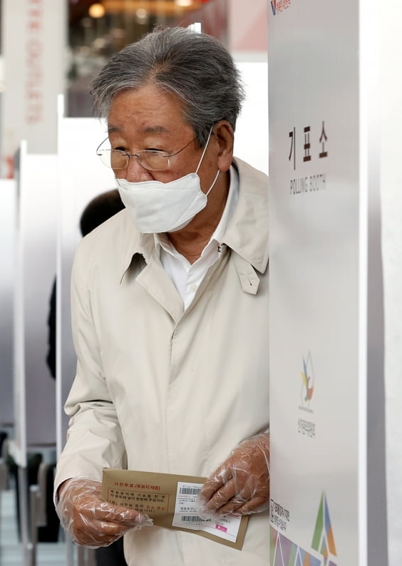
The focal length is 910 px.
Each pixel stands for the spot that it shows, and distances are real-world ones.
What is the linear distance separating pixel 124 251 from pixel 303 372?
669 mm

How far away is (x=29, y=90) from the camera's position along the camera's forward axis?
26.5 feet

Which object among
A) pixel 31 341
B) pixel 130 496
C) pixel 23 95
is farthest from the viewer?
pixel 23 95

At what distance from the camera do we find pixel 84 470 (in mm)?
1824

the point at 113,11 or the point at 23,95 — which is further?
the point at 113,11

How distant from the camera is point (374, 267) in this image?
1.19 metres

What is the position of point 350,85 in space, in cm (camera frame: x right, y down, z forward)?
(19, -25, 114)

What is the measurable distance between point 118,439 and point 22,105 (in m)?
6.62

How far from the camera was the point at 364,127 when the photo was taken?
1106 mm

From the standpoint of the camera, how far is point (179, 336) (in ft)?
5.81

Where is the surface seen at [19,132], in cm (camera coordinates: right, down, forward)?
(-162, -134, 818)

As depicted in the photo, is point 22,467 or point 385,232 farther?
point 22,467

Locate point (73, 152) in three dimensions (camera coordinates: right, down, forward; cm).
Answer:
(-39, -40, 279)

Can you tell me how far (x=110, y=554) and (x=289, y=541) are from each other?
1468 mm

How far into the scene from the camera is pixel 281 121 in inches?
57.9

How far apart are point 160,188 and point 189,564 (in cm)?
72

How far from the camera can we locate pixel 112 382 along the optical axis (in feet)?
6.04

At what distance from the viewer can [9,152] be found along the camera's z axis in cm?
830

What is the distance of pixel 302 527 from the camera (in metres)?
1.36

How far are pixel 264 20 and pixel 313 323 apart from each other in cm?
586

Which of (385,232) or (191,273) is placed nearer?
(385,232)

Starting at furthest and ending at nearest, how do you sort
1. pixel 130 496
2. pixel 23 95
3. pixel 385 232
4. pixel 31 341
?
pixel 23 95, pixel 31 341, pixel 130 496, pixel 385 232

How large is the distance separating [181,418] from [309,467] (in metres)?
0.48
